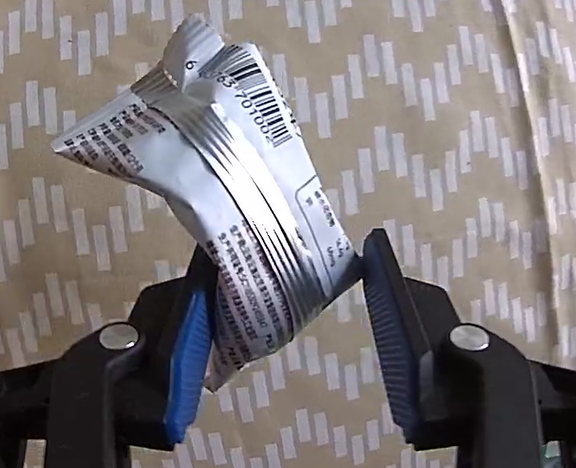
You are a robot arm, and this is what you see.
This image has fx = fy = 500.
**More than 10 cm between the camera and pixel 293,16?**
yes

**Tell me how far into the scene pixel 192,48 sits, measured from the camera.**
approx. 9.8 cm

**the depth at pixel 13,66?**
approx. 15.1 cm

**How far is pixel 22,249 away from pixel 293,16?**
approx. 13.0 cm

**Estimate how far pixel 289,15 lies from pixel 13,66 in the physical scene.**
approx. 10.3 cm

